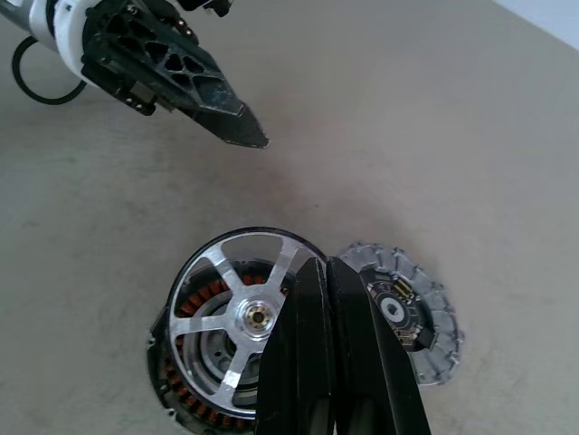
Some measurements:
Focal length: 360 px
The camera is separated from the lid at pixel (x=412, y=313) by 206 mm.
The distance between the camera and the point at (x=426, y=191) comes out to 284 mm.
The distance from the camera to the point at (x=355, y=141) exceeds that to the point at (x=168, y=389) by 170 mm.
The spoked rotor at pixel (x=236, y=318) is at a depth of 136 mm.
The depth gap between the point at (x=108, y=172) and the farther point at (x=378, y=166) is 41 mm.
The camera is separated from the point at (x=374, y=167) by 295 mm.
